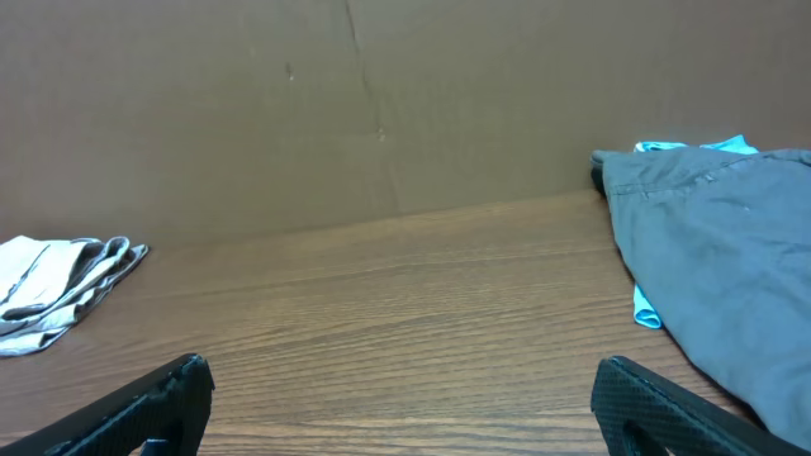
Prompt: how far is the grey garment at <711, 207> off the gripper centerline, left or right (centimetres)? Leave out the unit. Positive means right.
Response: 30.2

Prompt: 12 cm forward along the gripper axis — would that still leave it short of the grey garment at <711, 207>?
Response: Yes

